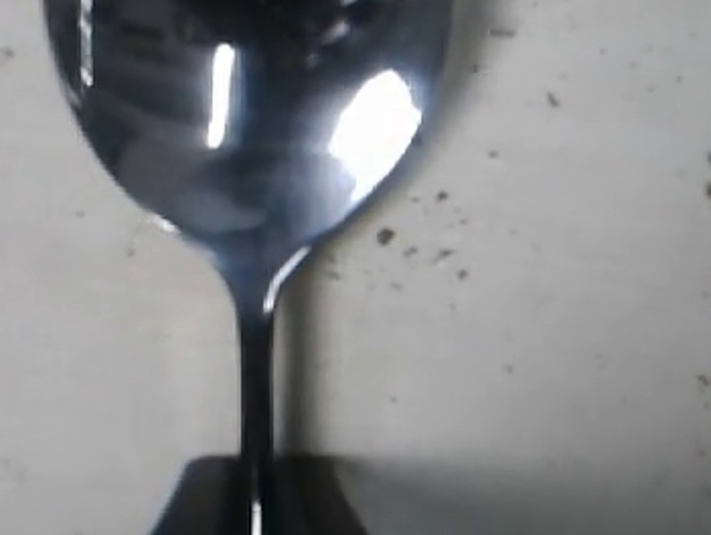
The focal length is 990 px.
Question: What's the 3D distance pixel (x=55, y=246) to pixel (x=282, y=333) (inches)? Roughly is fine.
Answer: Between pixel (x=55, y=246) and pixel (x=282, y=333), the distance is 1 in.

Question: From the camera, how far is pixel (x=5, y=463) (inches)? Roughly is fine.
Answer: Relative to the camera, pixel (x=5, y=463) sits at a depth of 5 in.

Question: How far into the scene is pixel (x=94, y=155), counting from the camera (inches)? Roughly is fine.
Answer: The picture puts pixel (x=94, y=155) at a depth of 4 in.

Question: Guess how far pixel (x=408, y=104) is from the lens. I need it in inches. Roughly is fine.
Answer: The range from the camera to pixel (x=408, y=104) is 4 in.

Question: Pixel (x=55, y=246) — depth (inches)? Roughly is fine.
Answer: The distance from the camera to pixel (x=55, y=246) is 4 in.

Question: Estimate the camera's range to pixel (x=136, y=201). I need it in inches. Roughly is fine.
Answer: The distance between the lens and pixel (x=136, y=201) is 4 in.

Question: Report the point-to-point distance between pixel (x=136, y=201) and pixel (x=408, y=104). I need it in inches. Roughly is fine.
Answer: Pixel (x=408, y=104) lies at a distance from pixel (x=136, y=201) of about 1 in.

